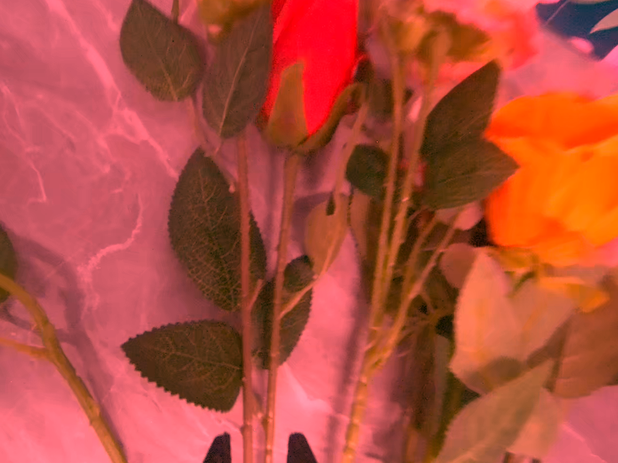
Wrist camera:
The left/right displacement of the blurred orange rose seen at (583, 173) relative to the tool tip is 4.5 in to the right.
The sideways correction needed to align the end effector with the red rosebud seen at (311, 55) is 0.8 in to the right.
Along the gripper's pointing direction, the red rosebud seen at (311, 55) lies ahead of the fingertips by 3.4 in.
